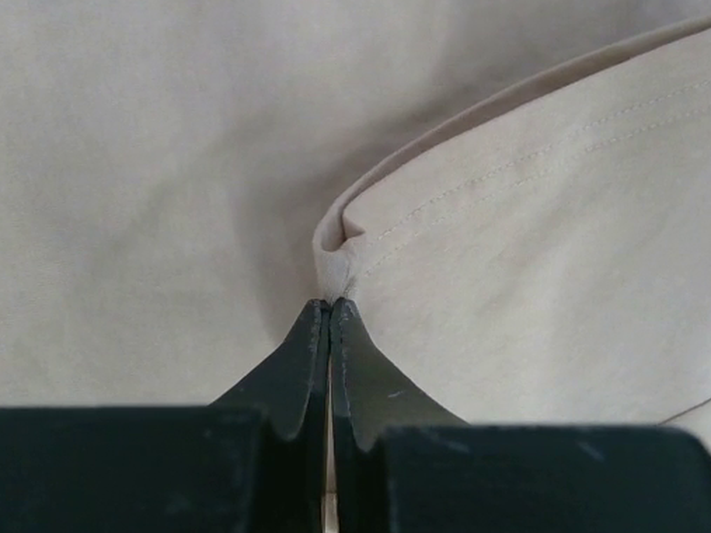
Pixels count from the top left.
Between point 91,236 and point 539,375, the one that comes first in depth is point 91,236.
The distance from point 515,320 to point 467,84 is 90 mm.
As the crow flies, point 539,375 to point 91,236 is 173 mm.
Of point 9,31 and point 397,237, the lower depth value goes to point 9,31.
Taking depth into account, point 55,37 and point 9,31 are 11 mm apart.
